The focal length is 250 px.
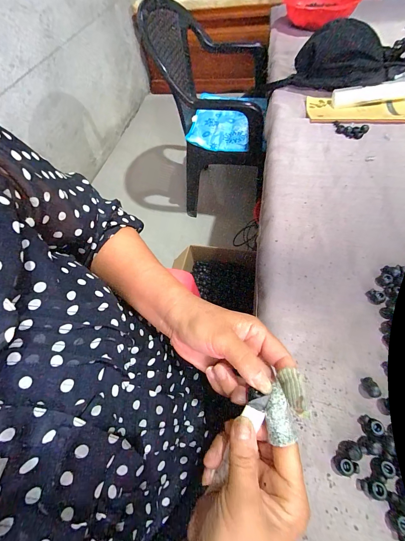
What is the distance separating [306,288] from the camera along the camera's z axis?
1.144 feet

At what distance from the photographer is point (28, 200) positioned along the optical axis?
0.195m

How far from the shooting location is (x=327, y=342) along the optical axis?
30.8 centimetres

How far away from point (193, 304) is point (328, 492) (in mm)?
216

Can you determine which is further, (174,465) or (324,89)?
(324,89)

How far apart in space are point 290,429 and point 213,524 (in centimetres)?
8.5

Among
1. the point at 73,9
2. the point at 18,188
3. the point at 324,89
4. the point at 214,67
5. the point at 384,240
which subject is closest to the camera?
the point at 18,188

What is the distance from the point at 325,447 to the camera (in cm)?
25.8

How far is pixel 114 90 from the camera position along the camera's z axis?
1503 mm

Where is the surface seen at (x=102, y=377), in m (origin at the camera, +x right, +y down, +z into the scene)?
(-0.074, 0.079, 0.187)

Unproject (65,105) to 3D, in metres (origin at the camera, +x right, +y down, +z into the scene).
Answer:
(-0.620, -0.741, 1.141)

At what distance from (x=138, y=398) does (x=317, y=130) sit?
0.594 meters

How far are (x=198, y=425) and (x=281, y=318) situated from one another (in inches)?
6.40

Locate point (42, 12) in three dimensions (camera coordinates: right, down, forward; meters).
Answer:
(-0.632, -1.019, 0.998)

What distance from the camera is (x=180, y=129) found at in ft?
6.120

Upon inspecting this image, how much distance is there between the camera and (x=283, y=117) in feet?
1.895

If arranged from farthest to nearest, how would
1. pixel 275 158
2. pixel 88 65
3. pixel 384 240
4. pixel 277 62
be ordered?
pixel 88 65
pixel 277 62
pixel 275 158
pixel 384 240

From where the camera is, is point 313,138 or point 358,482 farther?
point 313,138

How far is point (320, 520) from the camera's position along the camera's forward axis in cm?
23.0

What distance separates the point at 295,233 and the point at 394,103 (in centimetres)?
48.0

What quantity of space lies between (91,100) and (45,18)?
13.36 inches

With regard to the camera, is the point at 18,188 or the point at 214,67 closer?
the point at 18,188

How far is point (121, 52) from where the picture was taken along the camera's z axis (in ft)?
4.997
